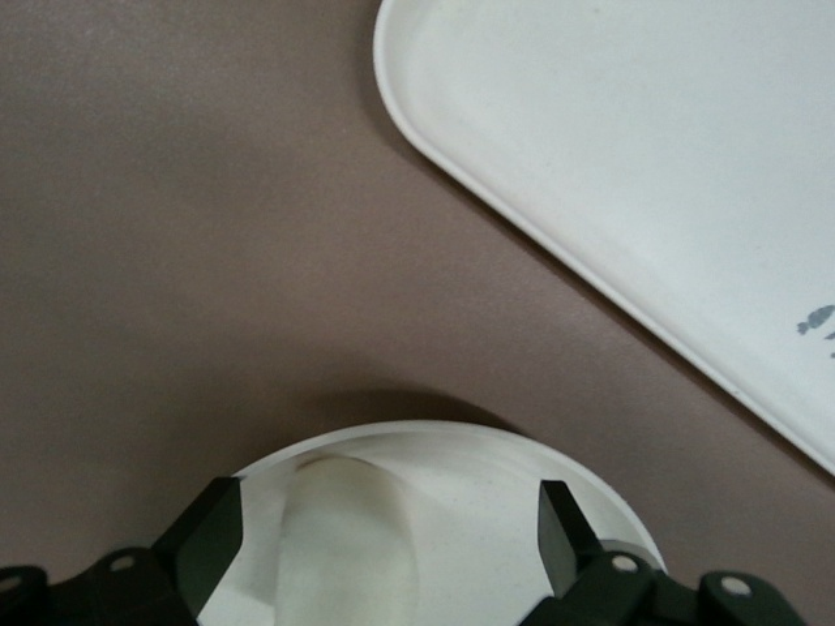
How far is the tray seen at (650, 136) laterally from where the fingertips are? A rough figure will do.
=> 9 centimeters right
How far is the tray seen at (650, 136) from where the picture was taken? A rough figure will do.
=> 17 centimeters
vertical distance from gripper axis to the tray seen at (650, 136) (tool frame)? A rough figure will do.
=> 12 centimeters up
